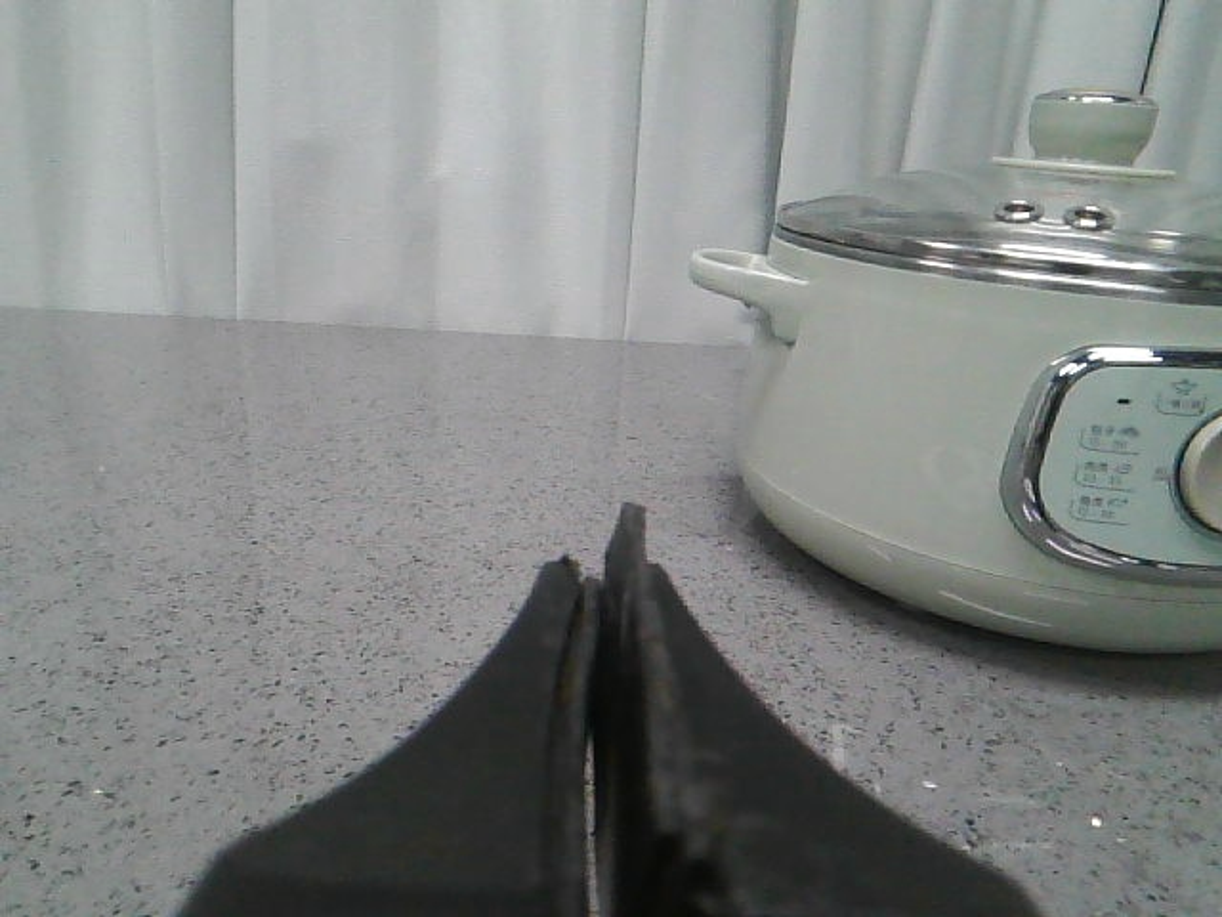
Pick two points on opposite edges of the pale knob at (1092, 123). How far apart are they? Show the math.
Real span ~ 2.7 cm
Endpoints: (1089, 162), (1095, 90)
Apparent span = sqrt((1095 - 1089)**2 + (162 - 90)**2) = 72 px
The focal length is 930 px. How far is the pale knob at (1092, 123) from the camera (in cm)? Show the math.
Depth = focal length * real span / apparent span = 930 * 2.7 / 72 = 34.9 cm
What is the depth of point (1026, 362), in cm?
29.5
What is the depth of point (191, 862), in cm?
22.0
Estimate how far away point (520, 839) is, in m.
0.060
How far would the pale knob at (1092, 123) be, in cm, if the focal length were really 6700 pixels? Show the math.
Depth = focal length * real span / apparent span = 6700 * 2.7 / 72 = 251.2 cm
